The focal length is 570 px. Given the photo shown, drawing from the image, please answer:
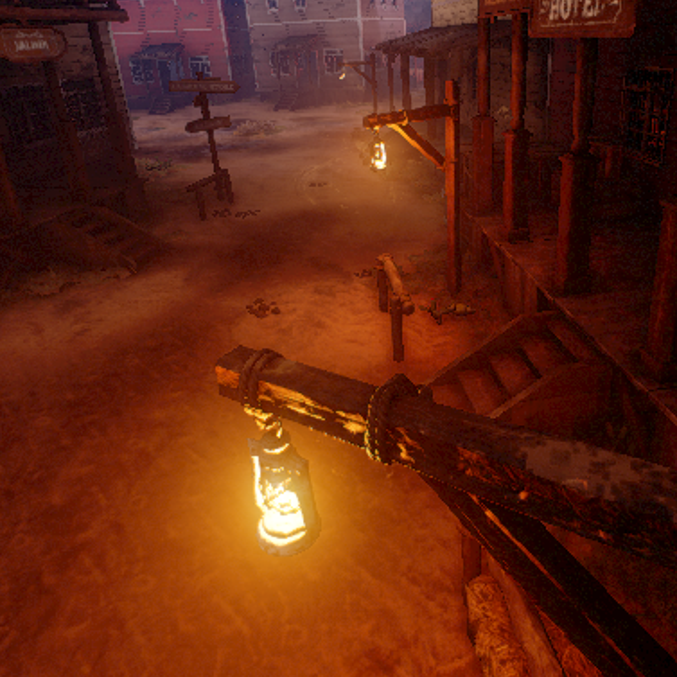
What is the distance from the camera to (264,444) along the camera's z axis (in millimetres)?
2035

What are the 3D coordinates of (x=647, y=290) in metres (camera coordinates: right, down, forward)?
(3.80, -0.60, 6.66)

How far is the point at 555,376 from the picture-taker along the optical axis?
18.2ft

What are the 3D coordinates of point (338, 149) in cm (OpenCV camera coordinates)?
(4, -746, 2190)

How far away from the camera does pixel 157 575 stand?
5.23 m

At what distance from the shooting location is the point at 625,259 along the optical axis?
751cm

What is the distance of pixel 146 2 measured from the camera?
36.8 m

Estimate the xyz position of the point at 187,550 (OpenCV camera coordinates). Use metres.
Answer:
(-1.27, 1.79, 5.42)

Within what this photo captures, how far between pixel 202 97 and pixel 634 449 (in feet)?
44.4

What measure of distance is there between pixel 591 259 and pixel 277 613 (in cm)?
584

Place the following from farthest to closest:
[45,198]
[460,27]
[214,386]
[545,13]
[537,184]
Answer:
[460,27]
[45,198]
[537,184]
[214,386]
[545,13]

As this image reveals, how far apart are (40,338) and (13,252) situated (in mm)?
2937

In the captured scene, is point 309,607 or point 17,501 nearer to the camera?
point 309,607

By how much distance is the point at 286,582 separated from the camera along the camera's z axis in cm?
499

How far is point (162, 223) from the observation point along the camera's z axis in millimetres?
14510

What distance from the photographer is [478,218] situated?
9686 mm

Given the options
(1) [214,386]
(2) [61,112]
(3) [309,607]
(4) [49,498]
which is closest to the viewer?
(3) [309,607]

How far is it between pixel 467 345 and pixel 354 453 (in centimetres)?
256

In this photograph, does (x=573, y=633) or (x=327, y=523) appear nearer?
(x=573, y=633)

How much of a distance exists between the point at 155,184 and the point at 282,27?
22.8 metres

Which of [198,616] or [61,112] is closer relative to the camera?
[198,616]

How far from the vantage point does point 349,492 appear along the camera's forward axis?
577 centimetres

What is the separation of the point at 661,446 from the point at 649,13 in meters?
7.35
